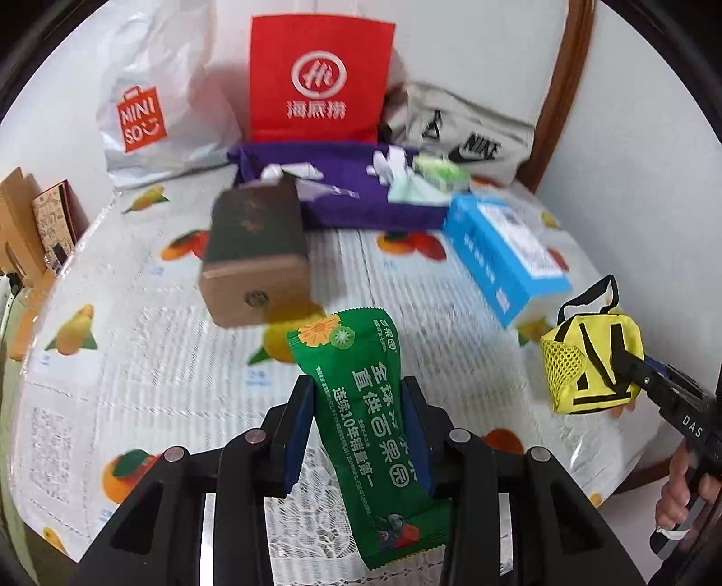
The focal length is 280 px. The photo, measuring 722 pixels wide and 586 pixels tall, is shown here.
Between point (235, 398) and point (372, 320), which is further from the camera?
point (235, 398)

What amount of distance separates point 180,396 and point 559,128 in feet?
3.059

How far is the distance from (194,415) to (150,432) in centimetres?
4.0

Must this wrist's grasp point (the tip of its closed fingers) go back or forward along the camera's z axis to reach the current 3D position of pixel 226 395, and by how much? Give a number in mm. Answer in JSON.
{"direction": "forward", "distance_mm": 44}

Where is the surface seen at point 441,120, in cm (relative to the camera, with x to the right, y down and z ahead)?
(15.6, -35.4, 40.1)

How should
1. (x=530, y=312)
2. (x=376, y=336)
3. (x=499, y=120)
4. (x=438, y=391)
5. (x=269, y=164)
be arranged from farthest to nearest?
(x=499, y=120)
(x=269, y=164)
(x=530, y=312)
(x=438, y=391)
(x=376, y=336)

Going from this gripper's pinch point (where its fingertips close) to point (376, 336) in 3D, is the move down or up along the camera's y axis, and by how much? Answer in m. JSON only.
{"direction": "up", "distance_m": 0.024}

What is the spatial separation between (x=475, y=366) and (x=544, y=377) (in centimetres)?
8.4

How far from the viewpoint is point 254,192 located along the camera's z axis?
0.737 feet

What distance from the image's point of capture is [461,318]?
252 mm

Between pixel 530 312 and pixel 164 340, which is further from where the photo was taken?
pixel 530 312

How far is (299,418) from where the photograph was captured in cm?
8.9

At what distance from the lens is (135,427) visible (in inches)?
5.64

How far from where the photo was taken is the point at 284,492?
0.062 meters

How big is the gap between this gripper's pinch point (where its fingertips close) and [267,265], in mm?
99

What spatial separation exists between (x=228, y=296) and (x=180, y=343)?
0.065 metres

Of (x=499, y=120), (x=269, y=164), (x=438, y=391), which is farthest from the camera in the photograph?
(x=499, y=120)

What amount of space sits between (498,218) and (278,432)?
0.303 metres

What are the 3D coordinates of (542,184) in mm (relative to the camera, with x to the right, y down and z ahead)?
(542, -376, 609)

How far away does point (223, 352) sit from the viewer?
19.5 centimetres

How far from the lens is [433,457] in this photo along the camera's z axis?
0.227 ft

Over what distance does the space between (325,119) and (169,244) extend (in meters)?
0.320

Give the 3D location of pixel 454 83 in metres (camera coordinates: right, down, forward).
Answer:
(0.221, -0.519, 0.436)

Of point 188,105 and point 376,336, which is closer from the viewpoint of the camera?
point 376,336

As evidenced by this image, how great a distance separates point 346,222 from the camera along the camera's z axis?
0.962ft

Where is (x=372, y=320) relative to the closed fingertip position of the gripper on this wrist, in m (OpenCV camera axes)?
(0.008, -0.031, 0.000)

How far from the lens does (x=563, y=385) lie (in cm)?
14.2
